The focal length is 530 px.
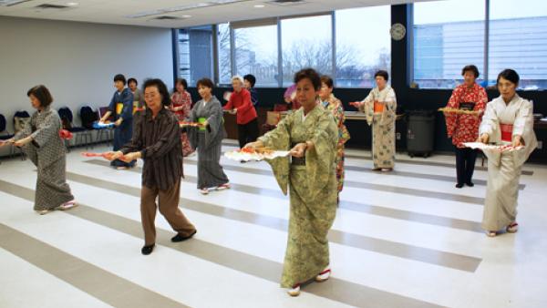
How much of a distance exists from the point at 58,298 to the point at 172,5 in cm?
620

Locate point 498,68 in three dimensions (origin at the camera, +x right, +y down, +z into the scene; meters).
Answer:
(3.82, -1.45, 9.06)

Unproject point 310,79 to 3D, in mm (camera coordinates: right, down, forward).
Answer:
(254, -511, 3666)

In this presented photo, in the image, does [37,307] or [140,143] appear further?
[140,143]

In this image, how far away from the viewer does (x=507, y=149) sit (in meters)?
4.49

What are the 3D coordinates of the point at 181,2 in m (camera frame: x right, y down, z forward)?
(-1.47, -2.44, 8.55)

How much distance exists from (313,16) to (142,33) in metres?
4.32

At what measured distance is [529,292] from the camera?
374 centimetres

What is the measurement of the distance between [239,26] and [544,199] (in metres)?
8.10

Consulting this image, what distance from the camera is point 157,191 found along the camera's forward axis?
477 cm

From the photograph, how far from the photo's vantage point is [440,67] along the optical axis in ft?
31.6

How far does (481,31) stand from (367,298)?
6871 mm

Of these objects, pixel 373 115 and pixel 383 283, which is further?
pixel 373 115

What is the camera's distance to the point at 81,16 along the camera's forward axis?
10.2 meters

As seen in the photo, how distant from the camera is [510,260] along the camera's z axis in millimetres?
4383

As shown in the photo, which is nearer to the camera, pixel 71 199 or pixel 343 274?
pixel 343 274

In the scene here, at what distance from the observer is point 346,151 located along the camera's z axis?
33.4 ft

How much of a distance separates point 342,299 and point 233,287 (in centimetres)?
82

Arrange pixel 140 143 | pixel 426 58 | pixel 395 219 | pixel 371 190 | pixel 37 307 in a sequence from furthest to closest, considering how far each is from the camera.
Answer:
1. pixel 426 58
2. pixel 371 190
3. pixel 395 219
4. pixel 140 143
5. pixel 37 307

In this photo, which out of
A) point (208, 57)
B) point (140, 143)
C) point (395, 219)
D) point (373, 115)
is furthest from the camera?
point (208, 57)

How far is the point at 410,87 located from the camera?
9.80m

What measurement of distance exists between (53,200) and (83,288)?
100 inches

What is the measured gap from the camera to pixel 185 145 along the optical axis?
407 inches
